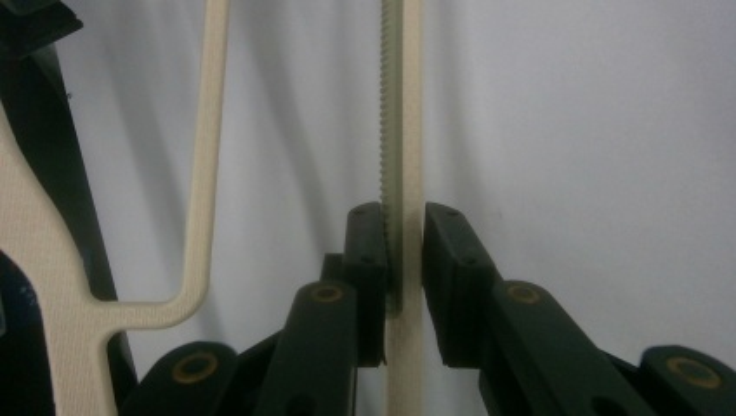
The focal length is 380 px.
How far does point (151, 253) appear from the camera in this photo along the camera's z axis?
0.559ft

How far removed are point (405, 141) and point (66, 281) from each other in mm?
80

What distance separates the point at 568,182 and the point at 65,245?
13.7cm

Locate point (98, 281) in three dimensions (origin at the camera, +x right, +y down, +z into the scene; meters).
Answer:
(-0.130, 0.036, 0.181)

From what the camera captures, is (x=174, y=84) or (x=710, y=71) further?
(x=174, y=84)

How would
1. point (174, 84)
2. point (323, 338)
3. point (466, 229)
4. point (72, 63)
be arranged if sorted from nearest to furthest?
point (323, 338)
point (466, 229)
point (174, 84)
point (72, 63)

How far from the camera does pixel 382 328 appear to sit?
0.239 feet

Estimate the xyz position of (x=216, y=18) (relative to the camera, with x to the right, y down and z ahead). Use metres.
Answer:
(-0.035, -0.044, 0.088)

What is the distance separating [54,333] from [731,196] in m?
0.18

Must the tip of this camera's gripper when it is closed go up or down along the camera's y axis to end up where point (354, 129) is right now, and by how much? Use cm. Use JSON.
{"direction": "up", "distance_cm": 3.6}

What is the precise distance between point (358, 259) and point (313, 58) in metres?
0.10

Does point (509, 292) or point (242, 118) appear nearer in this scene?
point (509, 292)

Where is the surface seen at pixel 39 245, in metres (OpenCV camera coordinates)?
(-0.070, 0.008, 0.080)

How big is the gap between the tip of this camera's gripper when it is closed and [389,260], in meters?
0.02

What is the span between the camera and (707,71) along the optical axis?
0.11 m

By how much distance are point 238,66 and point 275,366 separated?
0.14 meters

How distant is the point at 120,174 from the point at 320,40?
115 mm

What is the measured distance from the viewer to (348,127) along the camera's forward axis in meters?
0.14

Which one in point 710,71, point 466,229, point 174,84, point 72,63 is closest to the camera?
point 466,229

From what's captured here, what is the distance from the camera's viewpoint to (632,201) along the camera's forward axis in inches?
4.50

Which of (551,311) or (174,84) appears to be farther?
(174,84)

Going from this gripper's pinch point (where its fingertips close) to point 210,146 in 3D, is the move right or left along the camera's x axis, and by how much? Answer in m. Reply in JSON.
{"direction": "left", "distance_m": 0.046}

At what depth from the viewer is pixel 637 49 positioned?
115 millimetres

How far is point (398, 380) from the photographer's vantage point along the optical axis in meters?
0.09

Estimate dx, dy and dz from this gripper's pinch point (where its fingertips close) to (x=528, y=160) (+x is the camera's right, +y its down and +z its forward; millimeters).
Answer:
(44, -22, 11)

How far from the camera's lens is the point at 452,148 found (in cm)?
13.1

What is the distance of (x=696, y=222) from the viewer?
0.11 metres
